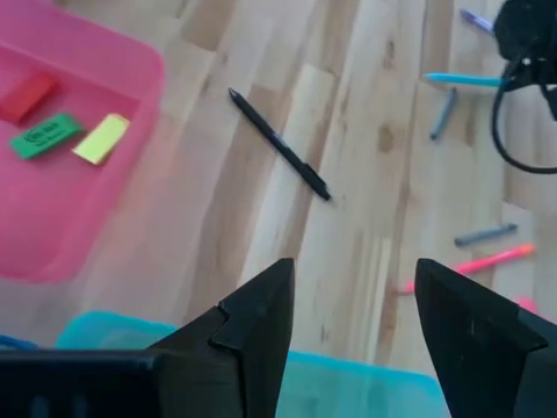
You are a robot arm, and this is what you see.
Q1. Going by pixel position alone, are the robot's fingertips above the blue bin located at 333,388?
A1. Yes.

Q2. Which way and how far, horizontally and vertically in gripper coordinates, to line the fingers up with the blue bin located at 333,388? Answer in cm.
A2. Aligning the claw with the blue bin located at 333,388 in the tool frame takes 0.5 cm left and 19.1 cm down.

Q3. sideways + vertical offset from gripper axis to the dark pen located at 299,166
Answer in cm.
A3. In gripper coordinates, pointing the fingers straight at the dark pen located at 299,166 calls for a shift of 3.7 cm left and 2.7 cm down.

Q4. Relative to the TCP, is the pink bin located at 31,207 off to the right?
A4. No

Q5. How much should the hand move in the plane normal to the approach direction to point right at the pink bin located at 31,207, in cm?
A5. The gripper should go 23.7 cm left and 3.8 cm down.

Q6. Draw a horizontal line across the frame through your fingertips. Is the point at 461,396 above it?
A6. No.

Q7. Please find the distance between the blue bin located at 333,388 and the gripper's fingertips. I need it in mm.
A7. Approximately 243 mm.

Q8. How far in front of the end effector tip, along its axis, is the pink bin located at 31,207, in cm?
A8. 17.2 cm from the fingertips.

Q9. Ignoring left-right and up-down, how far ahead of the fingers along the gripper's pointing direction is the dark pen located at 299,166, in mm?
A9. About 259 mm along the axis.

